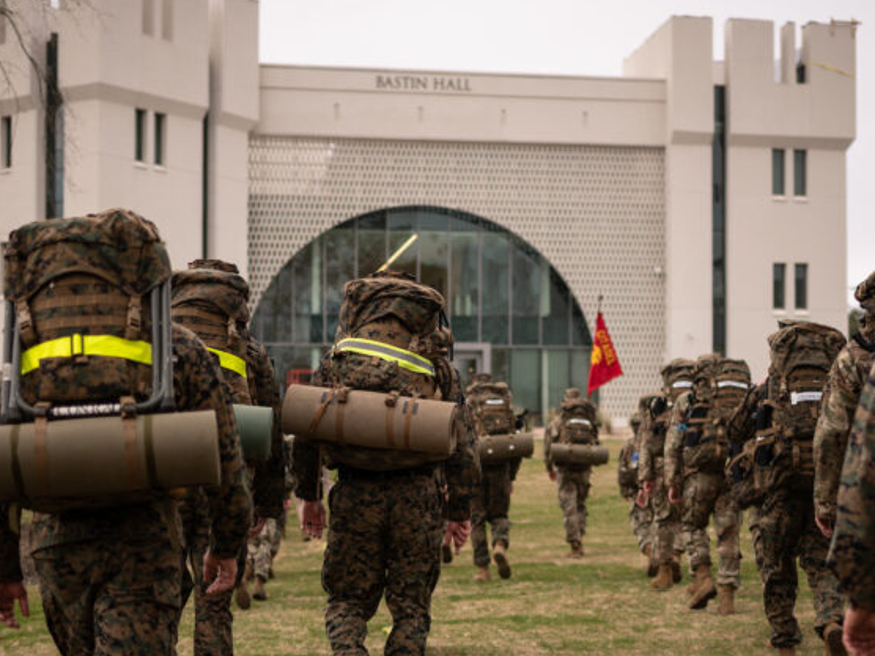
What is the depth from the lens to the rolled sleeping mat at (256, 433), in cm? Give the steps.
Edges: (253, 404), (253, 464)
Physical span parallel to the image plane ≈ 27.7 cm
Apparent span = 464 - 404 = 60 px
Focal length ≈ 1230 px
Depth = focal length * physical span / apparent span = 1230 * 27.7 / 60 = 567.9 cm
